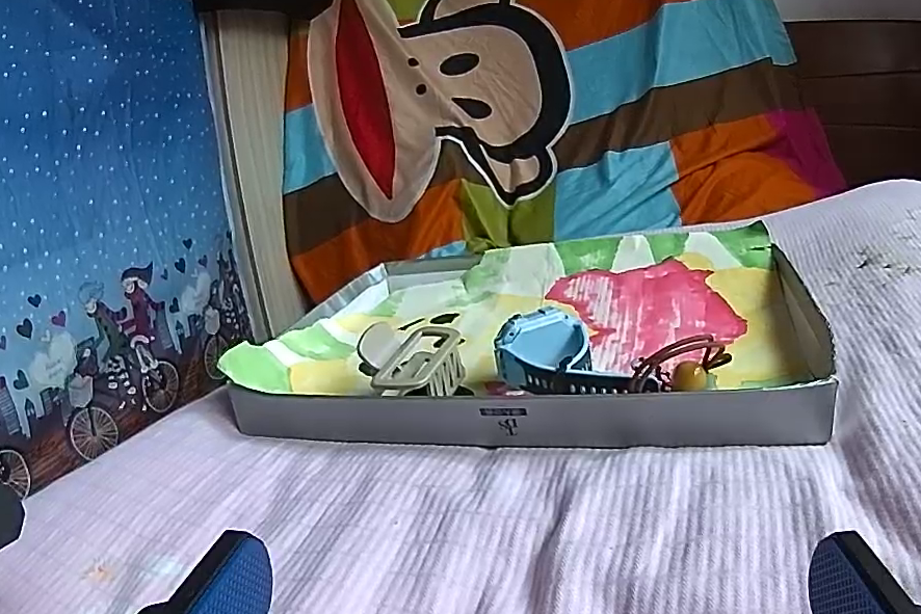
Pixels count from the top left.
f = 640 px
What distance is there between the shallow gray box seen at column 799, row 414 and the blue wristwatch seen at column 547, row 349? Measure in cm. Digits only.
15
